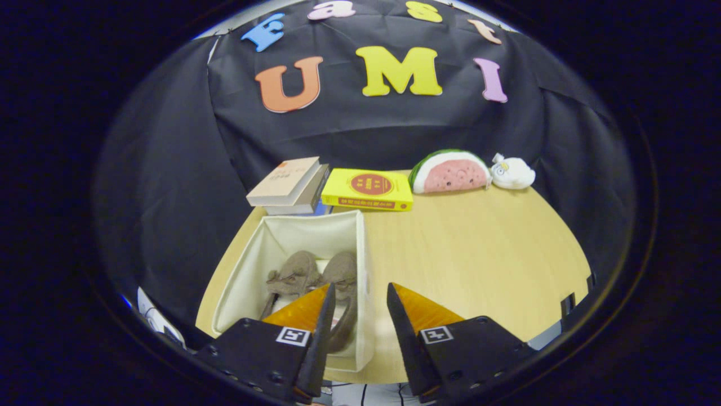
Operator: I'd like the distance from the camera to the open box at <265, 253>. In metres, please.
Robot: 0.282
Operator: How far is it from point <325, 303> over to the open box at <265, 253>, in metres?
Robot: 0.233
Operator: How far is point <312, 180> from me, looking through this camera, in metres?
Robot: 0.580
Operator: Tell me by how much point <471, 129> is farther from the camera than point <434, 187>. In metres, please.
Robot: 0.156
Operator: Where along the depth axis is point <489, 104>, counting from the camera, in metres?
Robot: 0.603
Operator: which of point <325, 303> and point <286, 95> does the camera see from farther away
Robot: point <286, 95>
